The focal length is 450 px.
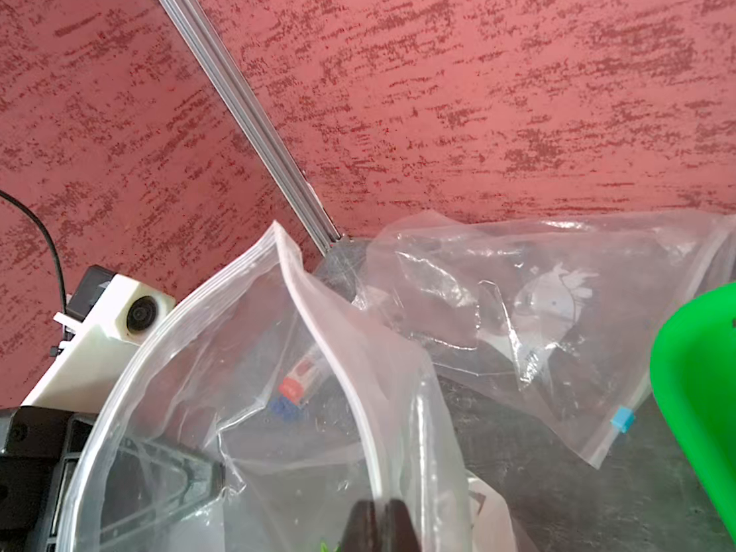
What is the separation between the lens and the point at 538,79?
434 millimetres

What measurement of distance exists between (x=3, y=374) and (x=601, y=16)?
28.25 inches

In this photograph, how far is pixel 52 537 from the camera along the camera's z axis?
20.0 cm

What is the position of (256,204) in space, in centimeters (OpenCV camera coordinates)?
(-18.8, -11.4, 76.4)

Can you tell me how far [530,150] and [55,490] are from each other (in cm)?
48.8

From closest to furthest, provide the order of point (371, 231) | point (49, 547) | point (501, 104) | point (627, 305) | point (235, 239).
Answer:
point (49, 547)
point (627, 305)
point (501, 104)
point (235, 239)
point (371, 231)

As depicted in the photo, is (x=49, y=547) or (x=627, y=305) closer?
(x=49, y=547)

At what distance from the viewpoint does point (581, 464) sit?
356 millimetres

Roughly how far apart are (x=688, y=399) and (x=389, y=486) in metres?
0.257

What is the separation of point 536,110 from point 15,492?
1.601ft

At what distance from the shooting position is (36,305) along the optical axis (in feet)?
1.825

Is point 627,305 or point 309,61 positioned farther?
point 309,61

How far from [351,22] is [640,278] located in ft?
1.305

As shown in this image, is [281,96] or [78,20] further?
[281,96]

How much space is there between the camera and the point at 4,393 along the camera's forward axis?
1.767ft

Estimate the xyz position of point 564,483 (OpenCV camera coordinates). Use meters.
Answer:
(0.158, 0.155, 0.353)

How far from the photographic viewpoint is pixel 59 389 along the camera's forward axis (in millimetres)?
241

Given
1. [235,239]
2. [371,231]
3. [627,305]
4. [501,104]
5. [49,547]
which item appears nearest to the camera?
[49,547]

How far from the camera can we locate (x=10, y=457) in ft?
0.662

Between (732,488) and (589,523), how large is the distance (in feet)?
0.424

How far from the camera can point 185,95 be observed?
66.5cm

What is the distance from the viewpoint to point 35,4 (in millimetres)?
534

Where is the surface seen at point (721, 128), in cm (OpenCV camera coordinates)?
(30.4, -11.8, 37.3)
